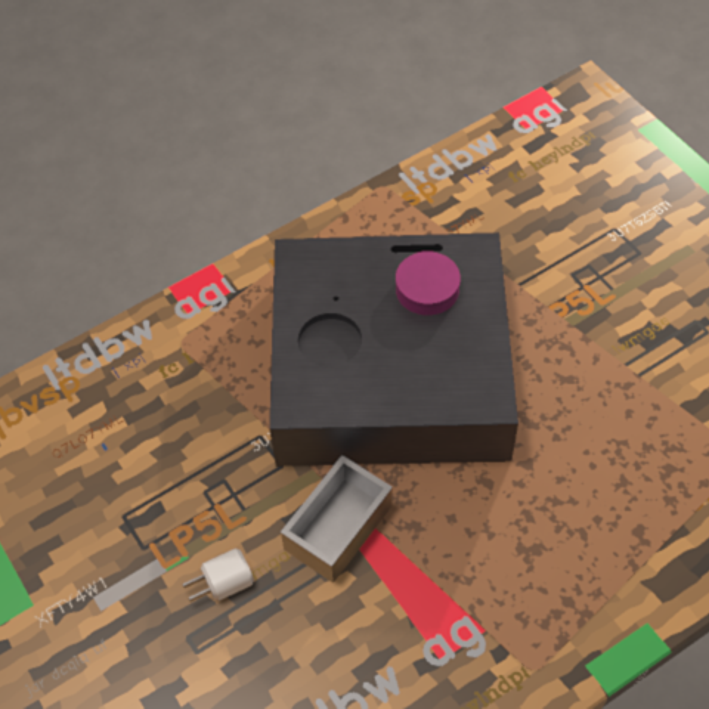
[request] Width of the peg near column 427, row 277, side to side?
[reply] 5.4 centimetres
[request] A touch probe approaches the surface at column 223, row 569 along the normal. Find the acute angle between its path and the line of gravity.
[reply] 0°
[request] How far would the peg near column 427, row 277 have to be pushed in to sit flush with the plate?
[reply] 1.7 centimetres
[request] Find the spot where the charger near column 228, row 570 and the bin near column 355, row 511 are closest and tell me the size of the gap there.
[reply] 3.4 centimetres
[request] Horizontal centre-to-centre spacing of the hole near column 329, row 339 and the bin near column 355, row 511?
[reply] 14.3 centimetres
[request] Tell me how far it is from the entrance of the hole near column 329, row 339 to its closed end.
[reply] 0.9 centimetres
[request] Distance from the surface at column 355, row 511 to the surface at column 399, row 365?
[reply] 12.6 centimetres
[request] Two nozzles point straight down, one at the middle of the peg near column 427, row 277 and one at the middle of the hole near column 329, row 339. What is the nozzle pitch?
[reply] 9.7 centimetres
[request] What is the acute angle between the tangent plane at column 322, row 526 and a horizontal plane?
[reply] 0°
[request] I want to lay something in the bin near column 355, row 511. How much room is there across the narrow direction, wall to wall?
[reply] 4.0 centimetres
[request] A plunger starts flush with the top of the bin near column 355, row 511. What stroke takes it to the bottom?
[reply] 3.0 centimetres
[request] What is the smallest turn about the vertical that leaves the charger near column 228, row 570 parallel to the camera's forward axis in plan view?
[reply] 65°
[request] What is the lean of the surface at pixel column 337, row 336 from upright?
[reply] 90°
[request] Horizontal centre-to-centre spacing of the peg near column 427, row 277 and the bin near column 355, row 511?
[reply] 20.8 centimetres
